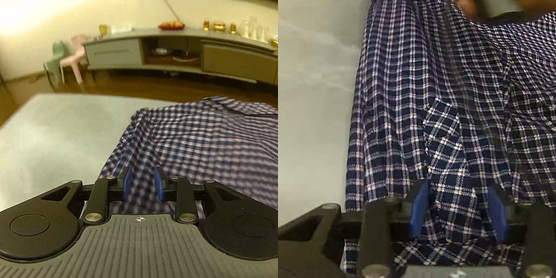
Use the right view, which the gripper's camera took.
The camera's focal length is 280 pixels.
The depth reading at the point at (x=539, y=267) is 6.0 cm.
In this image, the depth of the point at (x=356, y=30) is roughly 32.6 cm.
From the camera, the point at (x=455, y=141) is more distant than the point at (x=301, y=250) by 13.0 cm.
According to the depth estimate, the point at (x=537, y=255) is 6.5 cm from the camera.
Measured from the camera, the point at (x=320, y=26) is 32.0 cm away.
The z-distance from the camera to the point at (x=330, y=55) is 27.9 cm.
